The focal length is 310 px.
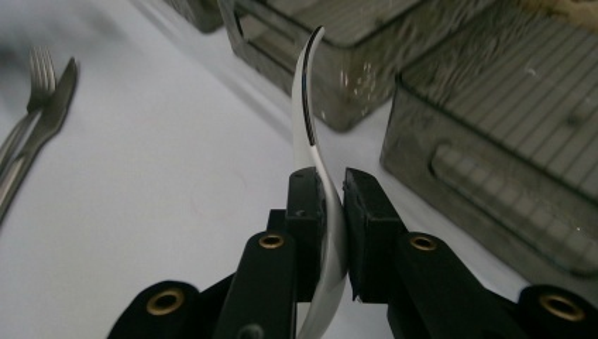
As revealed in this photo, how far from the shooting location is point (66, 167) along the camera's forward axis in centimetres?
23.9

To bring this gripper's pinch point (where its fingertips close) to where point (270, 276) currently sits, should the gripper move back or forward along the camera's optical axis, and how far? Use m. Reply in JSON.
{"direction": "back", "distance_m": 0.058}

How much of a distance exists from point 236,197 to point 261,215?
0.024 m

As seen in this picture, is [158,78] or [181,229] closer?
[181,229]

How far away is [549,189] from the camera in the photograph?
119 millimetres

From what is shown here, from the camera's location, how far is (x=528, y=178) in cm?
12.4

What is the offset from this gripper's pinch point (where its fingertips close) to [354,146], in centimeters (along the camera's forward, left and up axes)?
(11.1, -3.2, 2.3)

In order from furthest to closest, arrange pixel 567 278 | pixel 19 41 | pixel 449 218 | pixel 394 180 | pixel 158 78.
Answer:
pixel 19 41 > pixel 158 78 > pixel 394 180 > pixel 449 218 > pixel 567 278

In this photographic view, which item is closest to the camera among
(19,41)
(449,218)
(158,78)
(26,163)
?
(449,218)

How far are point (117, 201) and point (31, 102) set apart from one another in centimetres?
15.6

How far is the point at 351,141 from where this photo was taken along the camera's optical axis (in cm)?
22.6

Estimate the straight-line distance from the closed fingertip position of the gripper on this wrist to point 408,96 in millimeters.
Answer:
74

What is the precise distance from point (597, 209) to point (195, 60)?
0.303 m

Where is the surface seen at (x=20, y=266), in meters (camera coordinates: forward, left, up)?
(0.198, 0.181, -0.063)

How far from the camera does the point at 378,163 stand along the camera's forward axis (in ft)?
0.702

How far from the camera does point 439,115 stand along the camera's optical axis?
0.468 feet

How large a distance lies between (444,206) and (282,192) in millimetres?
102

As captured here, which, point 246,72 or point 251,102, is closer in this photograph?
point 251,102

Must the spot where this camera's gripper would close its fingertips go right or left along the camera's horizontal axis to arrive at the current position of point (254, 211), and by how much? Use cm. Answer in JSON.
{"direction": "left", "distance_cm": 3.8}

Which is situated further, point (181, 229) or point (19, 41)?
point (19, 41)

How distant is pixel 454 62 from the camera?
19.8 centimetres

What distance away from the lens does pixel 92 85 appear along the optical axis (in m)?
0.290

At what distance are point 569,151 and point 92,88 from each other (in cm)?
39.2

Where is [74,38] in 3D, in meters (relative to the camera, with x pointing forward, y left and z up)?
(0.336, 0.248, 0.144)

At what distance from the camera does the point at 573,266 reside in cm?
16.5

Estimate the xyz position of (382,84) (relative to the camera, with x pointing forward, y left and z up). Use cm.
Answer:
(22.1, -6.1, 6.2)

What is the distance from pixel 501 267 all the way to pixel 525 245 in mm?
28
